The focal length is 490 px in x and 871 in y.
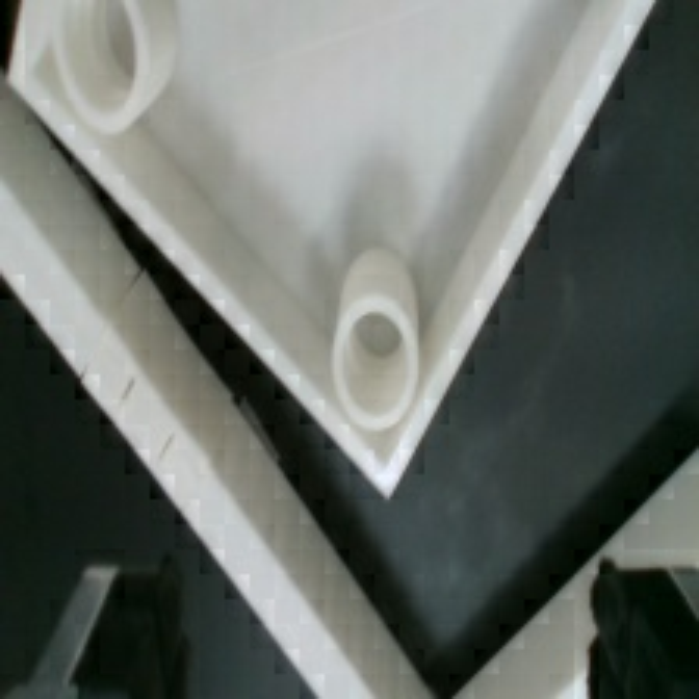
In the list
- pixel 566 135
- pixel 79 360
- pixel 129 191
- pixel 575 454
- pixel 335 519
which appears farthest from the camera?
pixel 335 519

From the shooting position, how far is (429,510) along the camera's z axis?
231 millimetres

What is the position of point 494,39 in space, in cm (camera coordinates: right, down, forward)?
(4.9, -5.9, 17.1)

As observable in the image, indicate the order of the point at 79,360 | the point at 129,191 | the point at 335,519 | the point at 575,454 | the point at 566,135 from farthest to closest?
the point at 335,519 → the point at 575,454 → the point at 79,360 → the point at 129,191 → the point at 566,135

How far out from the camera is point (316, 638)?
0.221 meters

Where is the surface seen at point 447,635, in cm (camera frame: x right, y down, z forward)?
(4.7, 8.3, 24.9)

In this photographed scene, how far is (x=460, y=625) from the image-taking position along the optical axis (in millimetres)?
247

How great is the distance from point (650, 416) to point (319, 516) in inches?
5.77

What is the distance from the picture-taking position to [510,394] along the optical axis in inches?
8.31

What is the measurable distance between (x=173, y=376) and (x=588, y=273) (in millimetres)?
169

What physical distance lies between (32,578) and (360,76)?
236mm

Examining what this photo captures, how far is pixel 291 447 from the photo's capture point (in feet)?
0.750

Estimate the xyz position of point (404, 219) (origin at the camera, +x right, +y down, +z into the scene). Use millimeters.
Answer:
(19, -27, 191)

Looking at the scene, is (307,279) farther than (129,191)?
Yes

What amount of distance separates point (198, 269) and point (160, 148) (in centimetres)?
3.7

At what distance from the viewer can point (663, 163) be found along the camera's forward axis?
0.593ft

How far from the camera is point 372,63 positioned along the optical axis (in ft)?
0.583

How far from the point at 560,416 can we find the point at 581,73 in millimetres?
90

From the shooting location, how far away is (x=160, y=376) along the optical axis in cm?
20.1

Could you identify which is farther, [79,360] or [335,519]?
[335,519]

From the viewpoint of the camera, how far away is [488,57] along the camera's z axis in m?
0.173

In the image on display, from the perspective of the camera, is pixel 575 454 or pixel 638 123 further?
pixel 575 454

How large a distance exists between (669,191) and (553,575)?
0.108m
